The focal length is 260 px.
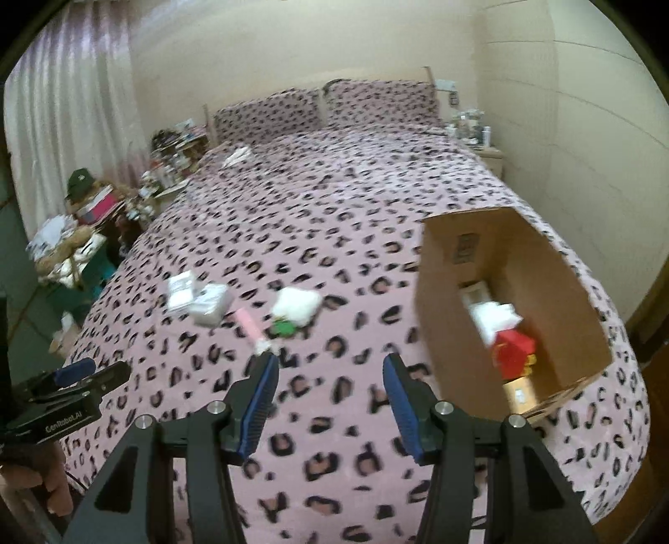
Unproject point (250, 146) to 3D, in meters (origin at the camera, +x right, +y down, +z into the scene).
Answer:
(-0.519, -0.932, 1.450)

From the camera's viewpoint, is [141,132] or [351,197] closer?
[351,197]

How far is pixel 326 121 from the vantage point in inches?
57.68

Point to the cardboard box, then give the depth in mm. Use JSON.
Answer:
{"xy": [452, 335], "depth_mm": 238}

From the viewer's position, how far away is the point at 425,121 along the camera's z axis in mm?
1324

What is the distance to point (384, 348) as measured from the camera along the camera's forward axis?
1.144 feet

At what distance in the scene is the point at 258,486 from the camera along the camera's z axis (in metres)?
0.244

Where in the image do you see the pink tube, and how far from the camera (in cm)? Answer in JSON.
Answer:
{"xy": [249, 323], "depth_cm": 38.7}

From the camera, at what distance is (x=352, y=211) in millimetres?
617

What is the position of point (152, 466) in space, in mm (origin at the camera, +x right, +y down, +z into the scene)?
(-50, 50, 45)

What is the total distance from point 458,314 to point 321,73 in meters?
1.778

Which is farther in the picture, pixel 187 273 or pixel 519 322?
pixel 187 273

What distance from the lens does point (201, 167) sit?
4.083 ft

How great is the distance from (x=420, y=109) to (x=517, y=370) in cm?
166.4

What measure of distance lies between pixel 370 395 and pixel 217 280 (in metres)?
0.390

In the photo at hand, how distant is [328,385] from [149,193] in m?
1.890

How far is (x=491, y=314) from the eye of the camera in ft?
0.998

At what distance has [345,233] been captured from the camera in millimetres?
550

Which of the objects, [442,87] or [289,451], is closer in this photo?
[289,451]
